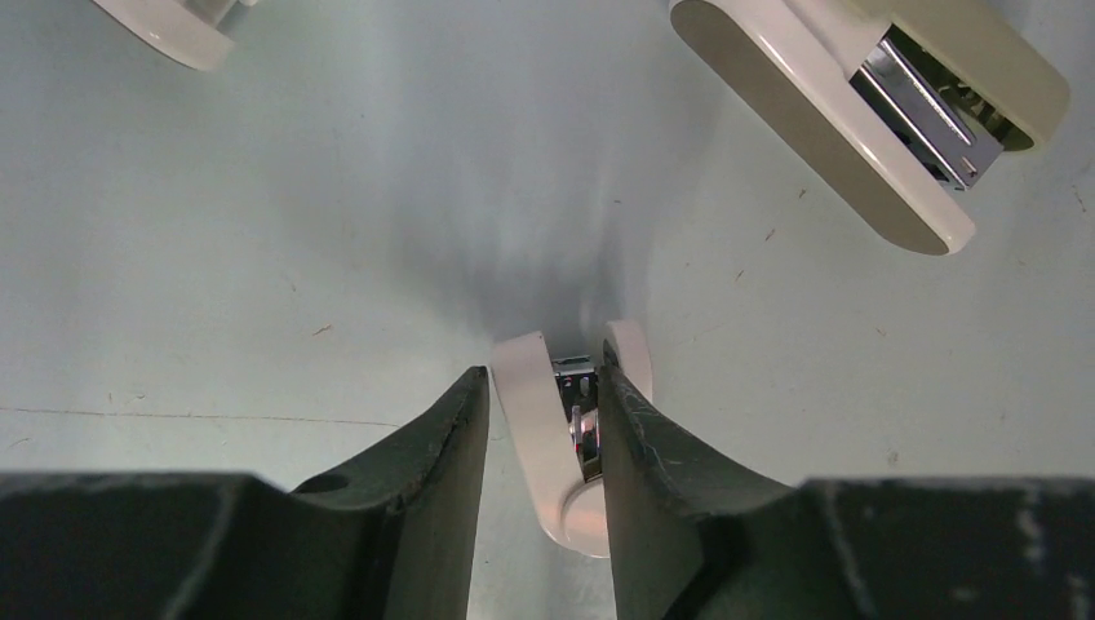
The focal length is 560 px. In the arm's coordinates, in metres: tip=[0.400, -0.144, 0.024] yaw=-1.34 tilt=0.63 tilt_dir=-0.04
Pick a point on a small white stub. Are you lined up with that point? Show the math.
Small white stub: at (558, 446)
Spot straight below the gripper: (542, 377)
Gap right in the picture ≈ 0.002 m
Gap up in the picture ≈ -0.015 m
Picture right, in the arm's axes = (cos(yaw), sin(yaw)) = (cos(-1.34), sin(-1.34)) = (0.229, -0.973)
Picture up, in the arm's axes = (-sin(yaw), cos(yaw)) = (0.973, 0.229)
Move = gap right * picture right + gap up * picture up = 0.002 * (0.229, -0.973) + (-0.015) * (0.973, 0.229) = (-0.014, -0.005) m
Goal = tip + move = (0.400, -0.144) + (-0.014, -0.005) = (0.386, -0.149) m
Length of the move = sqrt((-0.014)^2 + (-0.005)^2) = 0.015 m
Lined up (within 0.02 m)? 0.015 < 0.02, so yes
